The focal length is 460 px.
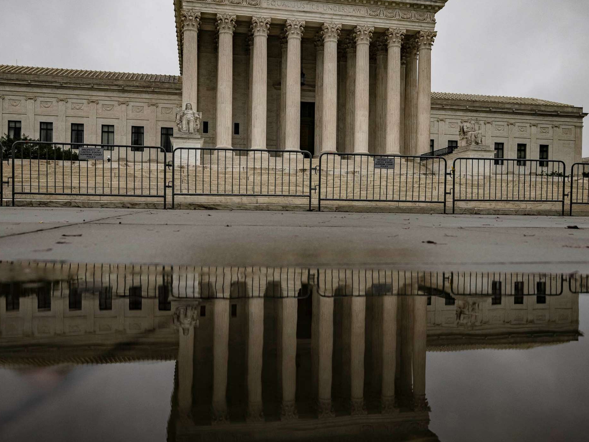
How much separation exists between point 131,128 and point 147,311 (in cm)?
3656

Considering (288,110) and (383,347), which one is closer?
(383,347)

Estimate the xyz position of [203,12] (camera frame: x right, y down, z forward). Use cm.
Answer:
(-533, -1212, 2643)

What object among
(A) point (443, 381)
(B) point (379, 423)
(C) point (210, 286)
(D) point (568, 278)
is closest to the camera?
(B) point (379, 423)

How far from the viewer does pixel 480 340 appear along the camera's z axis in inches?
48.0

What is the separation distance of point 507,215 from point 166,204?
7654 millimetres

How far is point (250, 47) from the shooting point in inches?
1189

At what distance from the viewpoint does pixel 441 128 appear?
4041 cm

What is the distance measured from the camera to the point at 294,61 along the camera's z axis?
27.8m

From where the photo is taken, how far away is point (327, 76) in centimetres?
2806

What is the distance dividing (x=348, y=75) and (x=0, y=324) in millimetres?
31396

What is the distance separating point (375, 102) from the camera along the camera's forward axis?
32.4 meters

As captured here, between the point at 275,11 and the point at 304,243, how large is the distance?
88.6 feet

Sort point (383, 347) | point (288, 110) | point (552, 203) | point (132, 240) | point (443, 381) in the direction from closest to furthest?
point (443, 381), point (383, 347), point (132, 240), point (552, 203), point (288, 110)

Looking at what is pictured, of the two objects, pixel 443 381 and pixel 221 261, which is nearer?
pixel 443 381

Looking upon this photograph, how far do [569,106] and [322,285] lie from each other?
4929 cm

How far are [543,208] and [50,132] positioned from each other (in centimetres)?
3288

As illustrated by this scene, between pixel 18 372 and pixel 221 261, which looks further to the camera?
pixel 221 261

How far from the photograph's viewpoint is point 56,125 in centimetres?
3347

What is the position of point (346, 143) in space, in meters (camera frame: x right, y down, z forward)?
(3.45, -5.20, 31.23)

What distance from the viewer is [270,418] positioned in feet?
2.52

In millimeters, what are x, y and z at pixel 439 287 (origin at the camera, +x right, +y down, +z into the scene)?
(578, 267, 1909)

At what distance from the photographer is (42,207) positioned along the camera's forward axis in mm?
9163
